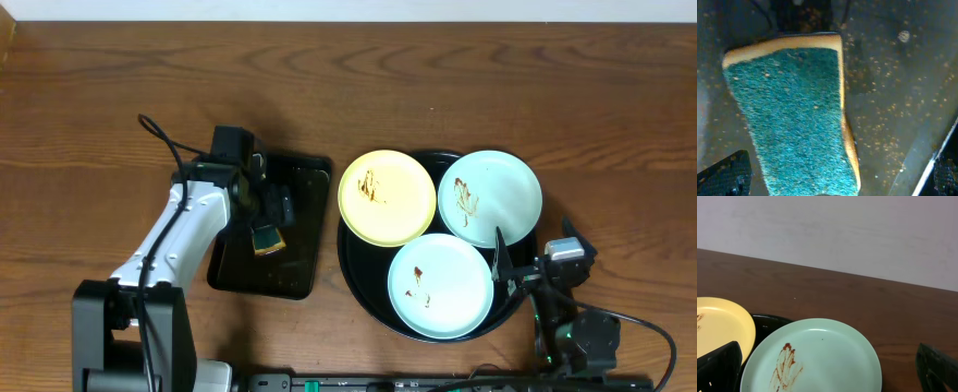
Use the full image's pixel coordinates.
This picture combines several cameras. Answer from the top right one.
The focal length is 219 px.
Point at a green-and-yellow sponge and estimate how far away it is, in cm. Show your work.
Pixel: (794, 112)
Edge pixels: (746, 127), (844, 113)
Apparent size = √((844 − 746)² + (127 − 113)²) = 99 px
Actual size ≈ 4.6 cm
Distance from the camera = focal length × actual size / apparent size = 219 × 4.6 / 99 = 10.2 cm
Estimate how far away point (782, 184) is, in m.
0.115
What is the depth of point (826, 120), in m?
0.104
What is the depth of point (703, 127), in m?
0.125
